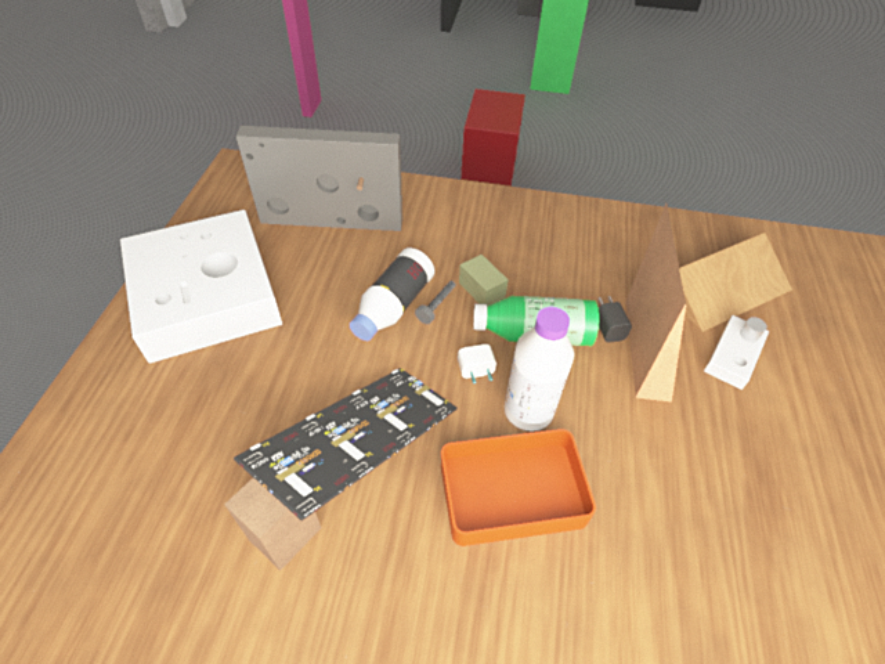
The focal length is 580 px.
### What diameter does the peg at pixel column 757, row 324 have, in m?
0.02 meters

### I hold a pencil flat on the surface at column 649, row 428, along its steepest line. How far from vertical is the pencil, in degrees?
90°

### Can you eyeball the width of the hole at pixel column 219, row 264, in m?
0.04 meters

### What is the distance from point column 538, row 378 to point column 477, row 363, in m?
0.11 meters

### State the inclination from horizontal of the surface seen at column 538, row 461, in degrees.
0°

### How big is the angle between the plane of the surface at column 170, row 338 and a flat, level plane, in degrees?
90°

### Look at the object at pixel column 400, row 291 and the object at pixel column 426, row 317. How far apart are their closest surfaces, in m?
0.01 meters

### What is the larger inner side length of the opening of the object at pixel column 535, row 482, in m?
0.13 meters

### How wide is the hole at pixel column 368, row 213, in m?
0.03 meters

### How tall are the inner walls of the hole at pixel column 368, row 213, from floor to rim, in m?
0.02 meters

